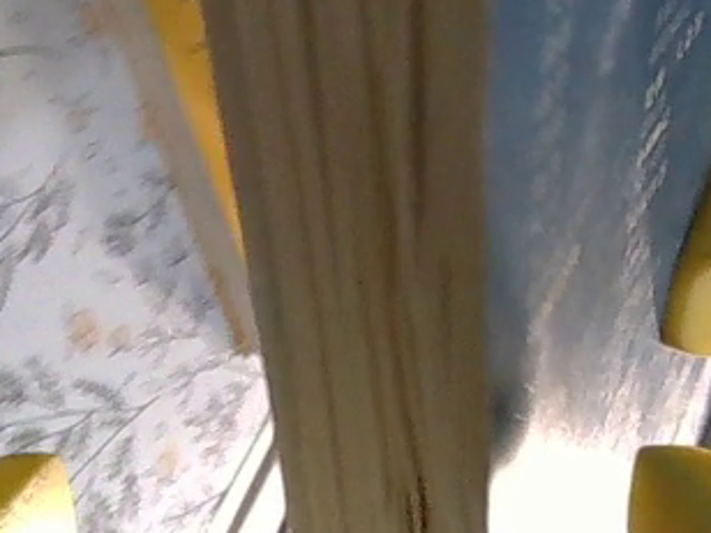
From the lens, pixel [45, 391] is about 30.5 cm away.
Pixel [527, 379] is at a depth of 7.6 cm.
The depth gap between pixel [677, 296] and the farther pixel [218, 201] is 25.4 cm.
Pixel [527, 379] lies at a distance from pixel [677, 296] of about 5.6 cm.
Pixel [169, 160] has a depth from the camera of 36.9 cm.
